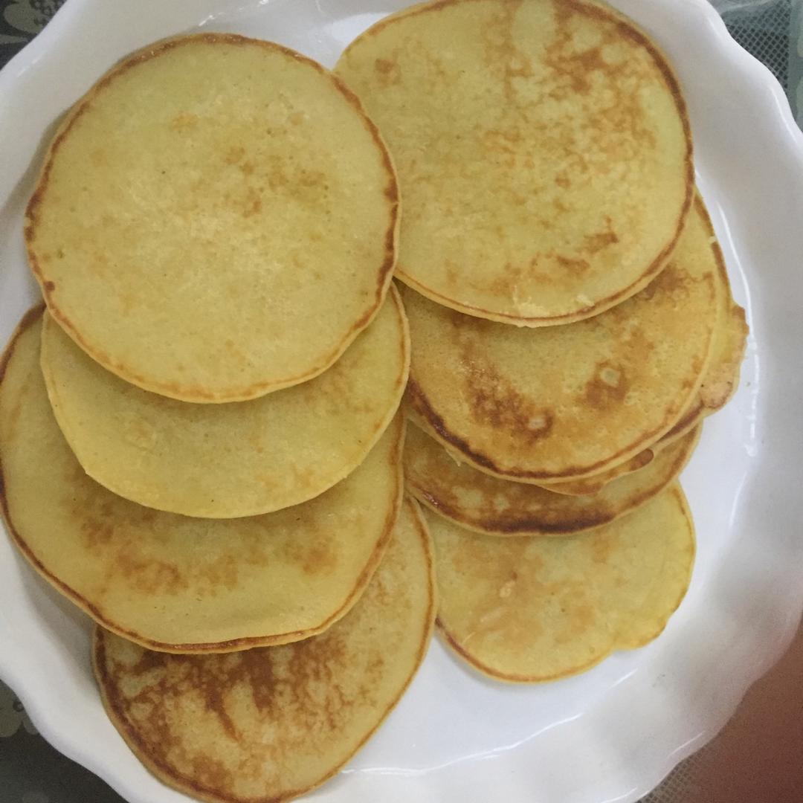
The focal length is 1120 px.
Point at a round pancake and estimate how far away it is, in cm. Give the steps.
Pixel: (214, 219)
Edge pixels: (60, 322), (365, 117)
Apparent span = sqrt((365 - 60)^2 + (322 - 117)^2) = 367 px
True span ≈ 10.7 cm
Depth = focal length * true span / apparent span = 1120 * 10.7 / 367 = 32.7 cm
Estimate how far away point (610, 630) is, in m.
0.39
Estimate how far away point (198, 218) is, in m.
0.32
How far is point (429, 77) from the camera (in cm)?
35.0
